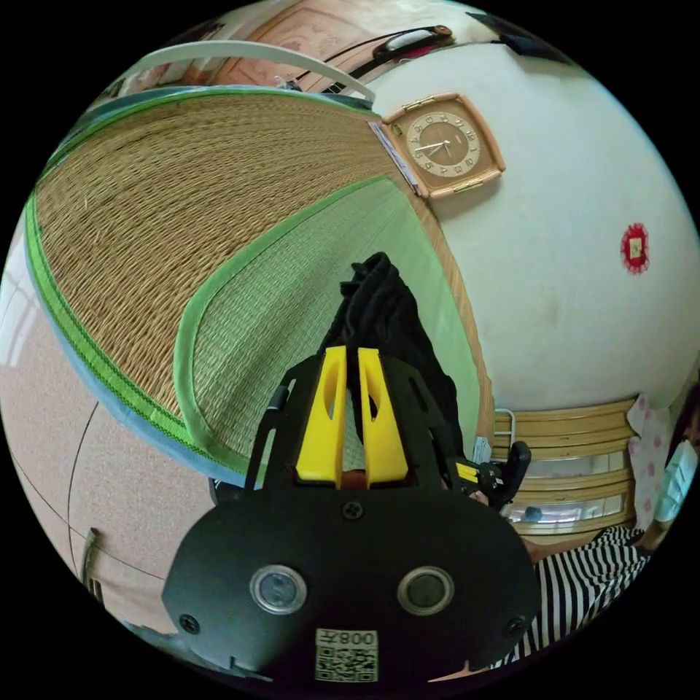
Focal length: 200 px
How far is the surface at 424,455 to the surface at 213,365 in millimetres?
160
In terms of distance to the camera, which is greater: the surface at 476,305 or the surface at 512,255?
surface at 476,305
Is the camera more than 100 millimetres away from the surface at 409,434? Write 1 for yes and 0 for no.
0
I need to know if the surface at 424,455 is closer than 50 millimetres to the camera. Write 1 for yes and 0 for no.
0
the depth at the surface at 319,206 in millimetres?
257
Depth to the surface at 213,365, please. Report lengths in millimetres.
142
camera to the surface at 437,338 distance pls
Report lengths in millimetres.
564
